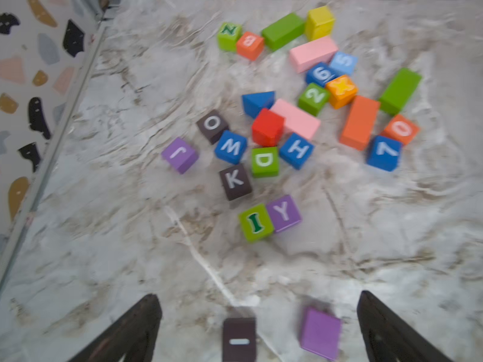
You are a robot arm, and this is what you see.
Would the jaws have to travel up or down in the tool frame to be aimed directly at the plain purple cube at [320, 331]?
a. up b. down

b

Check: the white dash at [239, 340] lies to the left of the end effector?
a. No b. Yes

b

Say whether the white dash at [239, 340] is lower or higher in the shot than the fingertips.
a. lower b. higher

a

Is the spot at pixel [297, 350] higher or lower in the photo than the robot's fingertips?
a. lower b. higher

a

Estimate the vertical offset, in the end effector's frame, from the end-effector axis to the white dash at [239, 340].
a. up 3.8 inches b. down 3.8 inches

b

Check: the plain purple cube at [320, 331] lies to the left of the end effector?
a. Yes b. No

b

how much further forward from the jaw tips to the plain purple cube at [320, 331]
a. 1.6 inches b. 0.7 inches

a

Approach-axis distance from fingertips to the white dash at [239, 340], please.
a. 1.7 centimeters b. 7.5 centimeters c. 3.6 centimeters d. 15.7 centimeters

c

